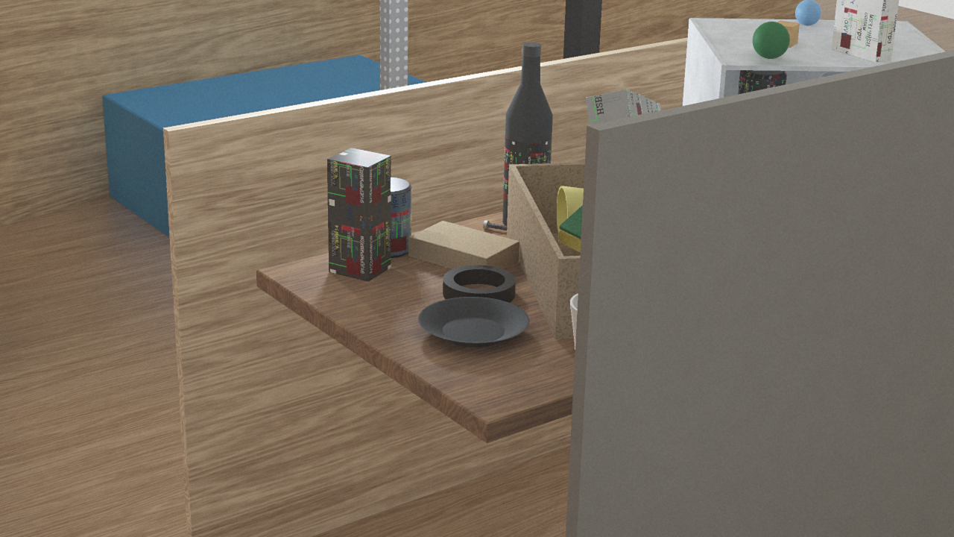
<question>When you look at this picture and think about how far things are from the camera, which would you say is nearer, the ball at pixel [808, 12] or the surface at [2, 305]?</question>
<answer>the ball at pixel [808, 12]</answer>
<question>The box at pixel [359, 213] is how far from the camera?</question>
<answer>2.24 m</answer>
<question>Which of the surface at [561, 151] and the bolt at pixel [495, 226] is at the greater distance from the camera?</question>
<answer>the surface at [561, 151]</answer>
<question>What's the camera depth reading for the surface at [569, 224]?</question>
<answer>2.19 m</answer>
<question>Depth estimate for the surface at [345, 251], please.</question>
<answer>2.28 m</answer>
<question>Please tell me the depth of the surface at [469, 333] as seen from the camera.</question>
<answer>2.10 m</answer>
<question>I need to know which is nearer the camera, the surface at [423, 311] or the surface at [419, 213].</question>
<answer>the surface at [423, 311]</answer>
